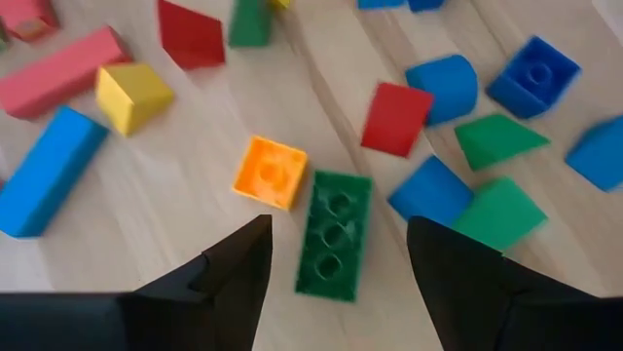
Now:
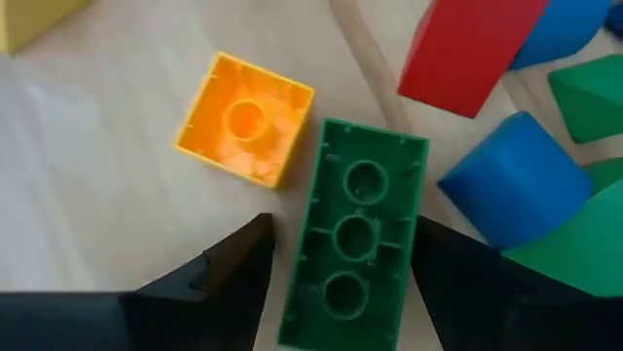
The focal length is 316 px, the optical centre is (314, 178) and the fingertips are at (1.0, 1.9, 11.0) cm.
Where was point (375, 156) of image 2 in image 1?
[344, 189]
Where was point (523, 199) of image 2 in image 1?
[430, 207]
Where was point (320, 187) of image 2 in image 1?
[314, 208]
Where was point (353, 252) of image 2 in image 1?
[333, 243]
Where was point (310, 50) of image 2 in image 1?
[305, 122]
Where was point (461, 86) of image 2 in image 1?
[394, 142]
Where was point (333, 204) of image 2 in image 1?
[321, 217]
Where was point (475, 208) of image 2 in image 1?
[406, 212]
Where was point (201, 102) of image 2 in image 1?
[245, 164]
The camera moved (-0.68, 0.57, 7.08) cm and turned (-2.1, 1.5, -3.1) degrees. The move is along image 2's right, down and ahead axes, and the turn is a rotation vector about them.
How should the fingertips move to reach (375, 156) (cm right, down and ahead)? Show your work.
Match in image 1: (344, 189)
Lens distortion: small
With the camera's turn undone = (344, 189) rotated by (2.1, -1.5, 3.1) degrees = (335, 179)
Disparity in x = 335 − 375 = -40 px
Pixels from centre = 335 − 314 = 21 px
Depth = (focal length × move right − pixels from centre × move ahead) ÷ disparity = (316 × (-0.68) − 21 × 7.08) ÷ (-40) = (-214.88 − 148.68) ÷ (-40) = -363.56 ÷ (-40) = 9.1 cm
Right of the camera = (x − centre x) × depth ÷ focal length = (375 − 314) × 9.1 ÷ 316 = 1.8 cm
Down from the camera = (y − centre y) × depth ÷ focal length = (156 − 178) × 9.1 ÷ 316 = -0.6 cm
Offset = (right, down, depth) − fingertips = (1.8, -0.6, 9.1) − (1.0, 1.9, 11.0) = (0.8, -2.5, -1.9) cm
If I closed now, would that point be between the fingertips? no
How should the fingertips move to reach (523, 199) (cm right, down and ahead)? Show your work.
Match in image 1: (430, 207)
Lens distortion: small
With the camera's turn undone = (430, 207) rotated by (2.1, -1.5, 3.1) degrees = (419, 201)
Disparity in x = 419 − 523 = -104 px
Pixels from centre = 419 − 314 = 105 px
Depth = (focal length × move right − pixels from centre × move ahead) ÷ disparity = (316 × (-0.68) − 105 × 7.08) ÷ (-104) = (-214.88 − 743.4) ÷ (-104) = -958.28 ÷ (-104) = 9.2 cm
Right of the camera = (x − centre x) × depth ÷ focal length = (523 − 314) × 9.2 ÷ 316 = 6.1 cm
Down from the camera = (y − centre y) × depth ÷ focal length = (199 − 178) × 9.2 ÷ 316 = 0.6 cm
Offset = (right, down, depth) − fingertips = (6.1, 0.6, 9.2) − (1.0, 1.9, 11.0) = (5.1, -1.3, -1.8) cm
If I closed now, would that point be between the fingertips? no
